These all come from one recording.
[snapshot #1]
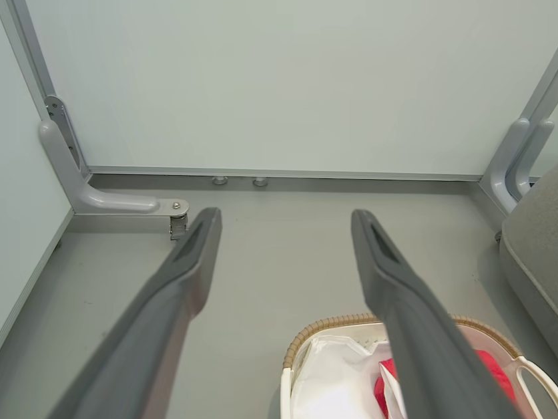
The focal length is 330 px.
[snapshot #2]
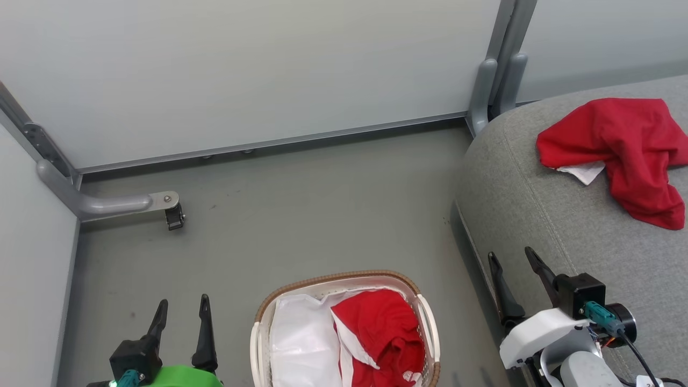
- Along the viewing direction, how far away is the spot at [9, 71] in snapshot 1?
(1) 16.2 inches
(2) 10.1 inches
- 1
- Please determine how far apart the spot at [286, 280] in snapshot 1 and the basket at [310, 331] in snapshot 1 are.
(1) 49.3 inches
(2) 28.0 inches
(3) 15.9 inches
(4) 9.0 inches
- 4
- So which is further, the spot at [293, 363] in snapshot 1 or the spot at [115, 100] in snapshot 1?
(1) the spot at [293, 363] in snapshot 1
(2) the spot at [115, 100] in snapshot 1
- 2
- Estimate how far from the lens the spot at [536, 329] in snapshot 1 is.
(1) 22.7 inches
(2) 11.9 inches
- 1
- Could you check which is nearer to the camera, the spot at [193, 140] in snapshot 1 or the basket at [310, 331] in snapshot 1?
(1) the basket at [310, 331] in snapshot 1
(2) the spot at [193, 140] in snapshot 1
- 1
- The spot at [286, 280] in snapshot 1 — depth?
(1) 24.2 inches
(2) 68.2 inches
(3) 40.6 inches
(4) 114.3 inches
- 1
